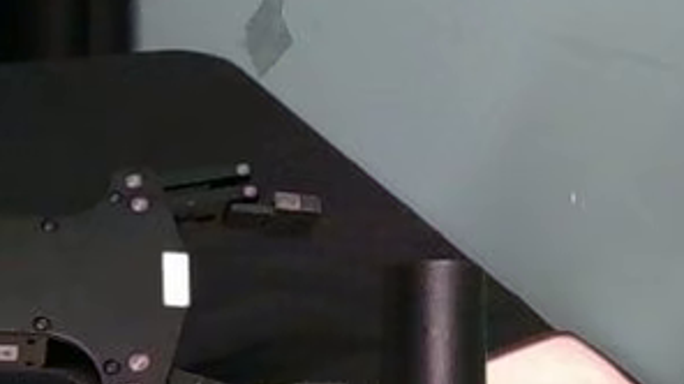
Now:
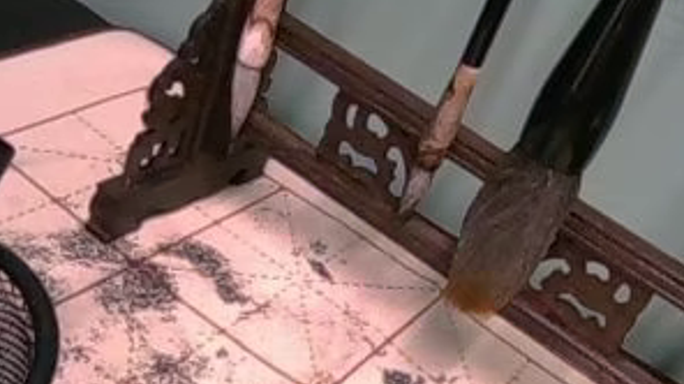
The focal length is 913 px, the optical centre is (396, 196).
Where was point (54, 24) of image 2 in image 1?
[499, 328]
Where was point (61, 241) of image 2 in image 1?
out of view
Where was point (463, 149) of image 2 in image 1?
out of view
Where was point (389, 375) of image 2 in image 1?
out of view
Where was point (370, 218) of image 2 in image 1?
out of view
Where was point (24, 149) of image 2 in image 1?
out of view
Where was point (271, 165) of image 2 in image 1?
out of view
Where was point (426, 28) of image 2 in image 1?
out of view
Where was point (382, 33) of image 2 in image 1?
out of view
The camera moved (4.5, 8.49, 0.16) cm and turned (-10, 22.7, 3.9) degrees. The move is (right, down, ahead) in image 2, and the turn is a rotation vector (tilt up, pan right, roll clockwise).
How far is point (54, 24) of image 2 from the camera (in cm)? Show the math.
Match in image 1: (499, 328)
Lens distortion: small
Corrected for the turn = (499, 328) rotated by (10, -22.7, -3.9) degrees = (133, 173)
Disparity in y = 173 − 24 = 149 px
Pixels from centre = 173 − 196 = -23 px
Depth = (focal length × move down − pixels from centre × move ahead) / disparity = (913 × 8.49 − (-23) × 0.16) / 149 = (7751.37 − (-3.68)) / 149 = 7755.05 / 149 = 52.0 cm
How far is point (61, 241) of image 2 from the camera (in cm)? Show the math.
Match in image 1: out of view, so can't triangulate
Estimated depth ≈ 37.5 cm
